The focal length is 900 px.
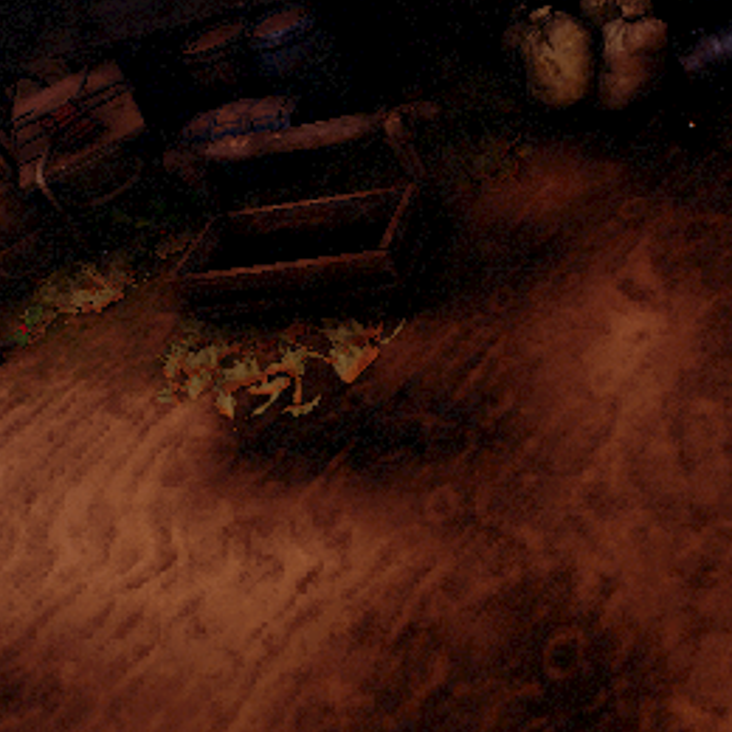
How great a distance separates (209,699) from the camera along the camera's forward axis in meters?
4.04

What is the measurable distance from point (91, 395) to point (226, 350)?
959mm

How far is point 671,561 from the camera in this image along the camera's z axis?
3514mm

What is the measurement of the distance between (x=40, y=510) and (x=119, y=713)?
5.16ft

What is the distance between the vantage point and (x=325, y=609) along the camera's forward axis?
4.09 meters

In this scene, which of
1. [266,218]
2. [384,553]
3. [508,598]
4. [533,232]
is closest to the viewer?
[508,598]

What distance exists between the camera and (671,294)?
4.54 metres

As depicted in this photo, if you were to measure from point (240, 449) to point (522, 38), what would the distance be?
3.51 m

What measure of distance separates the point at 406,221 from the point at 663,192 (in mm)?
1564

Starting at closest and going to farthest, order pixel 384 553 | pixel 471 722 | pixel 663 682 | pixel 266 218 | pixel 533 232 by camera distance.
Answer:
pixel 663 682, pixel 471 722, pixel 384 553, pixel 533 232, pixel 266 218

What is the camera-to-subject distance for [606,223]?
518 centimetres

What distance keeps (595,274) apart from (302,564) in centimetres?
220

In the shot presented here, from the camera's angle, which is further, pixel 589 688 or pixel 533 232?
pixel 533 232

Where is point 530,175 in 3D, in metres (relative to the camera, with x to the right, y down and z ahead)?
(1.13, -1.29, 5.88)

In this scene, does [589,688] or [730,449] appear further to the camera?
[730,449]

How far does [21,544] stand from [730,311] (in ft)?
13.0

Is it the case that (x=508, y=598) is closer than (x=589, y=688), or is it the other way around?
(x=589, y=688)

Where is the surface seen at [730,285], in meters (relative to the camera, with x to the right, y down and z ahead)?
(1.90, -0.42, 4.43)

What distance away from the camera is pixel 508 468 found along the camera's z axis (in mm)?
4200

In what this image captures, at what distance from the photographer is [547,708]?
3.35m

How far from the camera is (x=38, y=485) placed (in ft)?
18.4

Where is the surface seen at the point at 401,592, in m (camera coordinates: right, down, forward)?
(0.18, 0.96, 3.99)

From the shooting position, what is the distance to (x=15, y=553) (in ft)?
17.2
